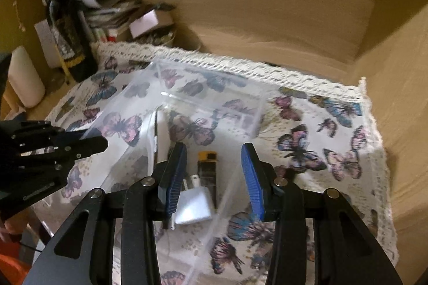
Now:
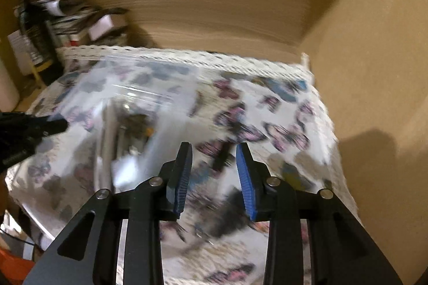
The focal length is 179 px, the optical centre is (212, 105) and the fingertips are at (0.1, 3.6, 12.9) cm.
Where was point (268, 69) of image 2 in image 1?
[325, 88]
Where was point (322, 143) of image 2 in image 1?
[373, 173]
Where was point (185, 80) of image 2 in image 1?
[242, 94]
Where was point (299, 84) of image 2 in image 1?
[355, 107]
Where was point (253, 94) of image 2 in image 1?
[312, 116]
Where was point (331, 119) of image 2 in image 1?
[384, 148]
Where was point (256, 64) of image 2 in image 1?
[313, 81]
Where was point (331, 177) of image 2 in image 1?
[377, 207]
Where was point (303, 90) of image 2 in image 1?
[358, 114]
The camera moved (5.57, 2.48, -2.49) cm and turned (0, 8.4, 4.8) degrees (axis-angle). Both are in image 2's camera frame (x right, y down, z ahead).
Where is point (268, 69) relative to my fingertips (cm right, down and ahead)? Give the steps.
Same point in image 1: (325, 88)
Lens distortion: too large to triangulate
Depth ~ 34.1 cm
Right of the camera ~ 11.2 cm
Down from the camera ~ -7.0 cm
Offset = (right, down, depth) - fingertips = (11.2, -7.0, 34.1) - (0.1, 3.6, 12.9) = (11.1, -10.6, 21.2) cm
Is that point where the fingertips would close? no
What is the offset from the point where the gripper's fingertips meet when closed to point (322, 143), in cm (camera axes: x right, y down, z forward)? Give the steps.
Same point in image 1: (373, 173)
Lens distortion: too large to triangulate
Depth ~ 23.3 cm
Right of the camera ~ 16.9 cm
Down from the camera ~ 6.0 cm
Offset = (right, down, depth) - fingertips = (16.9, 6.0, 23.3) - (0.1, 3.6, 12.9) = (16.8, 2.4, 10.4) cm
Is that point where the fingertips would close? no
